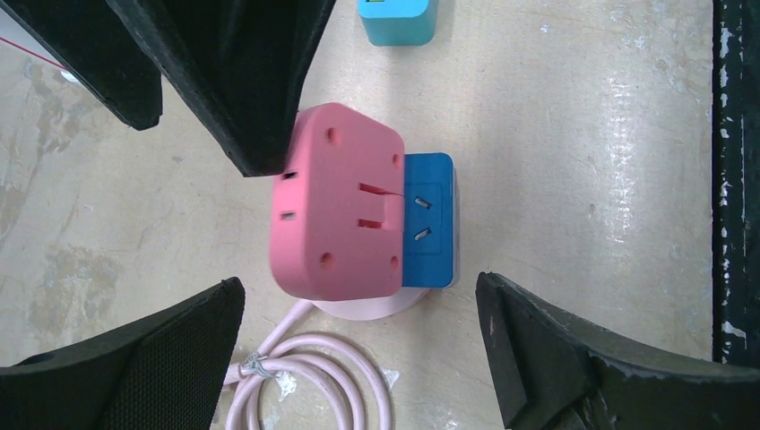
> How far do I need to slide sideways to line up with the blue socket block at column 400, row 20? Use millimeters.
18 millimeters right
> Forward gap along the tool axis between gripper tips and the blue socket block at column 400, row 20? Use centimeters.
18.4 centimeters
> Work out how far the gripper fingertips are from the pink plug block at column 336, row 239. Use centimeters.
3.1 centimeters
